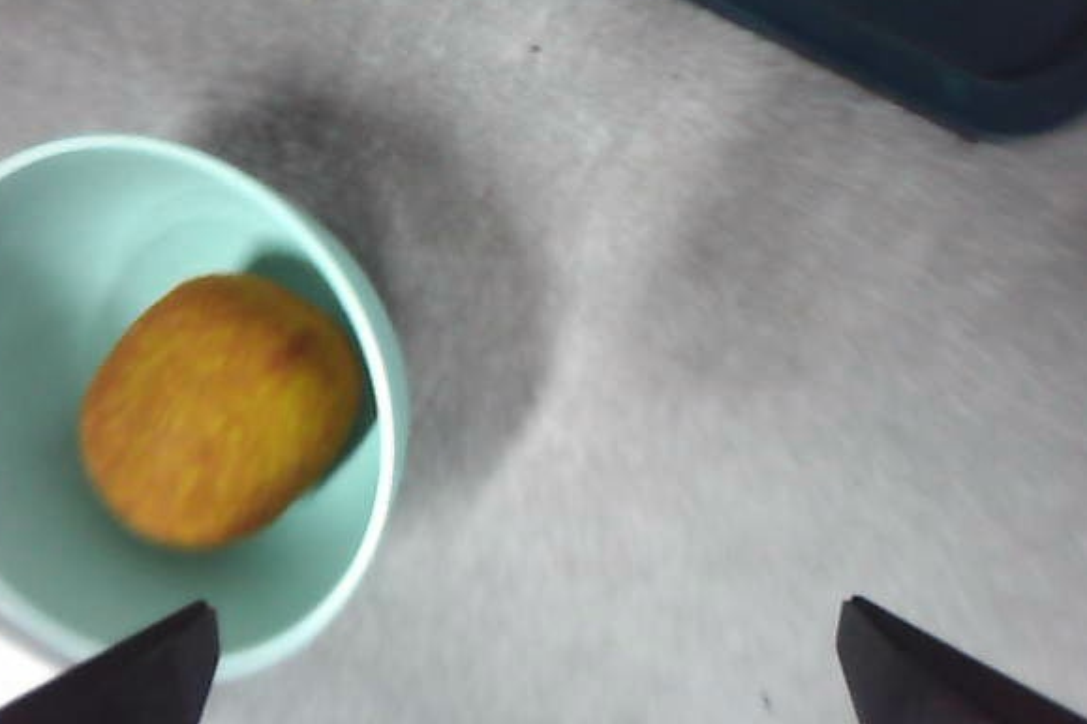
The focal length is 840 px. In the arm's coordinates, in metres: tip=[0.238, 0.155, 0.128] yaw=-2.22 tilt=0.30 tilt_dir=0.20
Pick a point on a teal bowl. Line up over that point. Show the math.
Teal bowl: pixel (25, 222)
Where the gripper would land: (619, 467)
Gap right in the image ≈ -0.132 m
Gap up in the image ≈ 0.061 m
Image right, in the arm's axes = (cos(yaw), sin(yaw)) = (cos(-2.22), sin(-2.22)) = (-0.605, -0.797)
Image up, in the arm's axes = (-sin(yaw), cos(yaw)) = (0.797, -0.605)
Move = gap right × image right + gap up × image up = -0.132 × (-0.605, -0.797) + 0.061 × (0.797, -0.605) = (0.128, 0.068) m
Target = tip + move = (0.238, 0.155) + (0.128, 0.068) = (0.366, 0.223) m
Length of the move = √(0.128² + 0.068²) = 0.145 m
Lined up before the move (within 0.02 m)? 0.145 ≥ 0.02, so no
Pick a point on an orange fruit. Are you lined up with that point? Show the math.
Orange fruit: pixel (216, 407)
Where the gripper would land: (619, 467)
Gap right in the image ≈ -0.087 m
Gap up in the image ≈ 0.019 m
Image right, in the arm's axes = (cos(yaw), sin(yaw)) = (cos(-2.22), sin(-2.22)) = (-0.605, -0.797)
Image up, in the arm's axes = (-sin(yaw), cos(yaw)) = (0.797, -0.605)
Move = gap right × image right + gap up × image up = -0.087 × (-0.605, -0.797) + 0.019 × (0.797, -0.605) = (0.068, 0.058) m
Target = tip + move = (0.238, 0.155) + (0.068, 0.058) = (0.306, 0.213) m
Length of the move = √(0.068² + 0.058²) = 0.089 m
Lined up (within 0.02 m)? 0.089 ≥ 0.02, so no
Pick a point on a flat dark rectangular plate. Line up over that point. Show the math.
Flat dark rectangular plate: pixel (935, 40)
Where the gripper would land: (619, 467)
Gap right in the image ≈ 0.068 m
Gap up in the image ≈ 0.103 m
Image right, in the arm's axes = (cos(yaw), sin(yaw)) = (cos(-2.22), sin(-2.22)) = (-0.605, -0.797)
Image up, in the arm's axes = (-sin(yaw), cos(yaw)) = (0.797, -0.605)
Move = gap right × image right + gap up × image up = 0.068 × (-0.605, -0.797) + 0.103 × (0.797, -0.605) = (0.041, -0.117) m
Target = tip + move = (0.238, 0.155) + (0.041, -0.117) = (0.279, 0.038) m
Length of the move = √(0.041² + (-0.117)²) = 0.124 m
Lined up before the move (within 0.02 m)? 0.124 ≥ 0.02, so no
